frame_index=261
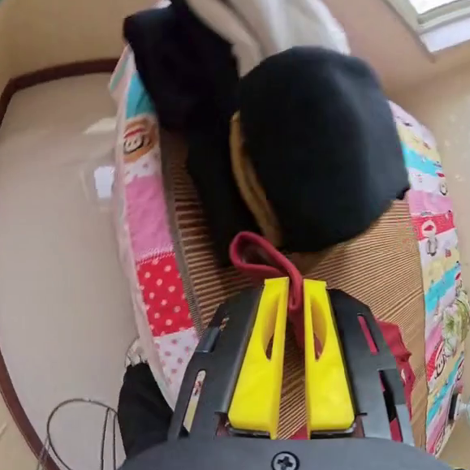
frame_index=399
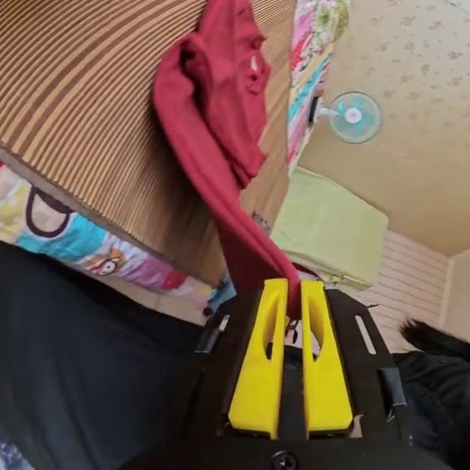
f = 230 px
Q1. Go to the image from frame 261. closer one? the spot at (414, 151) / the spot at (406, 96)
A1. The spot at (414, 151).

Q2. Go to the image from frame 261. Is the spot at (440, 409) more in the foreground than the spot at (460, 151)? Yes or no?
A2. Yes.

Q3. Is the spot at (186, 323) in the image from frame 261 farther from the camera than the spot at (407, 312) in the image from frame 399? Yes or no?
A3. No.

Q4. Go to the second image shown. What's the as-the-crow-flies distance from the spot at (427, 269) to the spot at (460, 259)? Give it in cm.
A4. Around 53.3 centimeters.

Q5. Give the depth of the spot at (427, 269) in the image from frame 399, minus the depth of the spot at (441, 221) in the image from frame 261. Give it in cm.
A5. 140.4 centimeters.

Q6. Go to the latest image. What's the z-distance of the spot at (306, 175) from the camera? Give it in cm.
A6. Around 237.8 centimeters.

